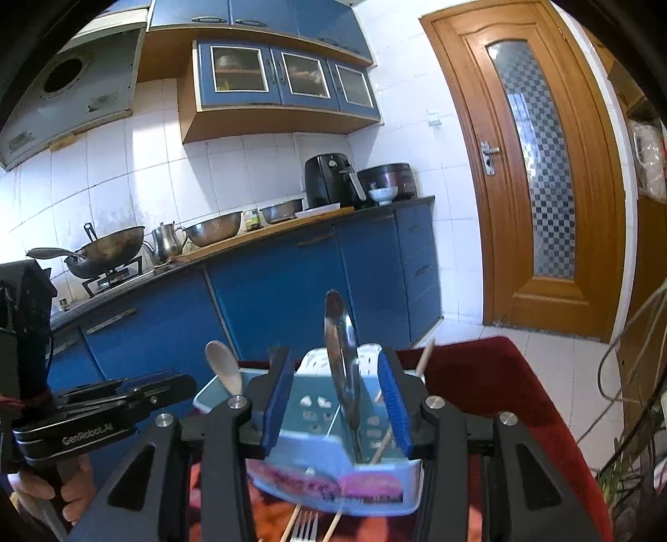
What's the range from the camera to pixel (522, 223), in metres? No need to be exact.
Pixel (522, 223) sits about 1.02 metres away.
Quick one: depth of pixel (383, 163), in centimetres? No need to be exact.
Roughly 149 centimetres.
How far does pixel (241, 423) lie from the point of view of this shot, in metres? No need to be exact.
Depth: 0.07 metres.
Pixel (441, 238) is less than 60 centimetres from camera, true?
no
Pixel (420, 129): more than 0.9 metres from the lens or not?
yes
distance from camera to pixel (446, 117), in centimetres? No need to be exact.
107 centimetres or so.
